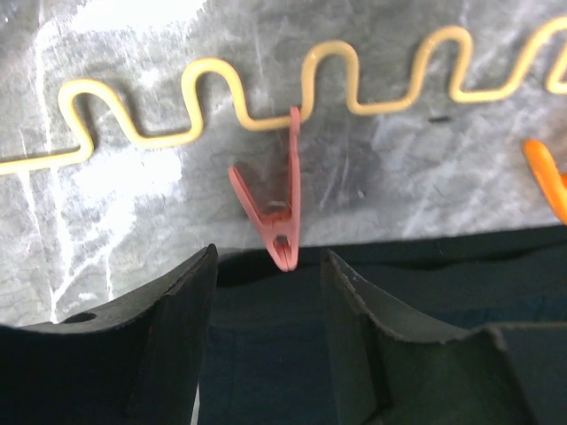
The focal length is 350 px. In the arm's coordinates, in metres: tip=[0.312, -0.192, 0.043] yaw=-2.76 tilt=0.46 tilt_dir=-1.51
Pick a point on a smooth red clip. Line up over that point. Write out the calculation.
Smooth red clip: pixel (278, 227)
Going straight down, the gripper lands at: (264, 235)
Gap right in the image ~ 0.007 m
Gap up in the image ~ 0.004 m
Image right, in the arm's axes = (cos(yaw), sin(yaw)) = (cos(-2.76), sin(-2.76)) = (-0.928, -0.372)
Image up, in the arm's axes = (-sin(yaw), cos(yaw)) = (0.372, -0.928)
Move = gap right * image right + gap up * image up = 0.007 * (-0.928, -0.372) + 0.004 * (0.372, -0.928) = (-0.005, -0.006) m
New position = tip + move = (0.312, -0.192) + (-0.005, -0.006) = (0.307, -0.198) m
Length of the move = sqrt((-0.005)**2 + (-0.006)**2) = 0.008 m
Already lined up (within 0.02 m)? 0.008 < 0.02, so yes
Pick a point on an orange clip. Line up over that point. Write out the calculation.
Orange clip: pixel (552, 181)
Going straight down, the gripper lands at: (264, 235)
Gap right in the image ~ 0.148 m
Gap up in the image ~ 0.022 m
Image right, in the arm's axes = (cos(yaw), sin(yaw)) = (cos(-2.76), sin(-2.76)) = (-0.928, -0.372)
Image up, in the arm's axes = (-sin(yaw), cos(yaw)) = (0.372, -0.928)
Move = gap right * image right + gap up * image up = 0.148 * (-0.928, -0.372) + 0.022 * (0.372, -0.928) = (-0.129, -0.075) m
New position = tip + move = (0.312, -0.192) + (-0.129, -0.075) = (0.183, -0.267) m
Length of the move = sqrt((-0.129)**2 + (-0.075)**2) = 0.149 m
Already lined up (within 0.02 m)? 0.149 >= 0.02, so no
